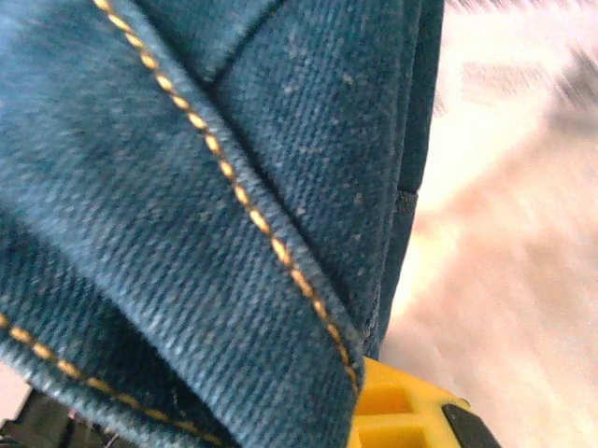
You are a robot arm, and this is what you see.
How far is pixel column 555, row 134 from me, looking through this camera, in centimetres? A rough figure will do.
Around 54cm.
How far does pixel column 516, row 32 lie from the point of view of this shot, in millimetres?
532mm, roughly.
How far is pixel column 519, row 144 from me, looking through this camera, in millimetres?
Looks like 553mm.
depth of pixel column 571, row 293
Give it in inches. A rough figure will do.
Somewhere near 14in.
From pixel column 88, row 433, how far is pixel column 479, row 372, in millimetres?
436mm
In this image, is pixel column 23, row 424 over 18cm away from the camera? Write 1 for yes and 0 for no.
1
